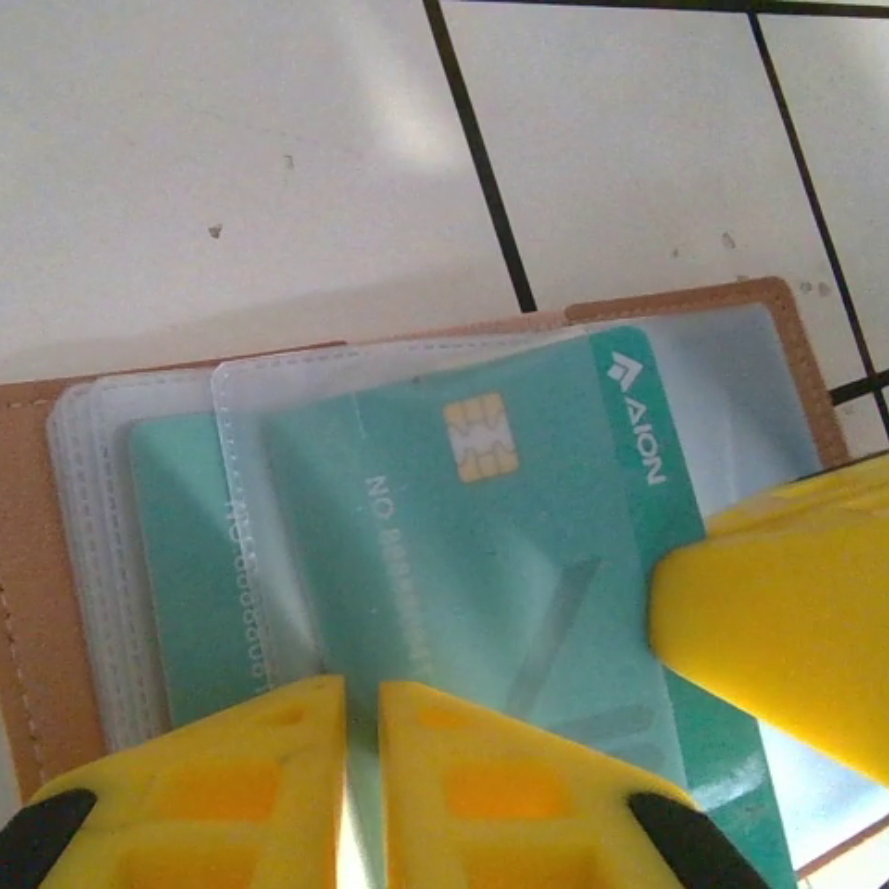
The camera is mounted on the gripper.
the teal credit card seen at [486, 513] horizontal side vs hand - Right
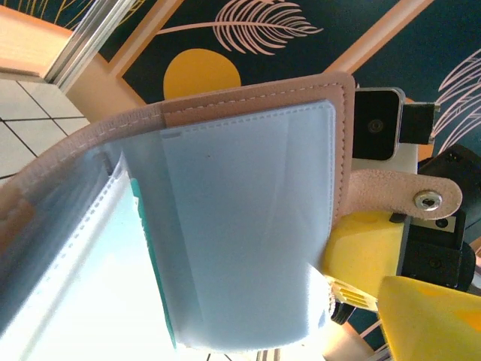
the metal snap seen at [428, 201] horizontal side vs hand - Right
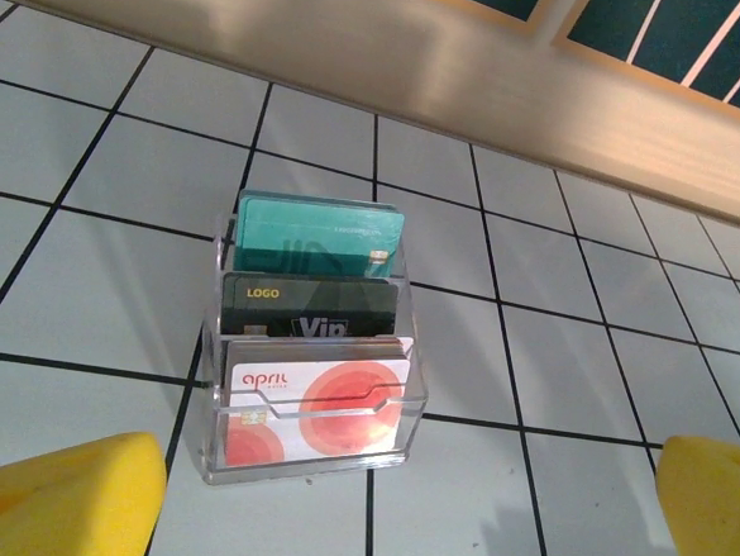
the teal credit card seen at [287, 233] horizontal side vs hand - Left
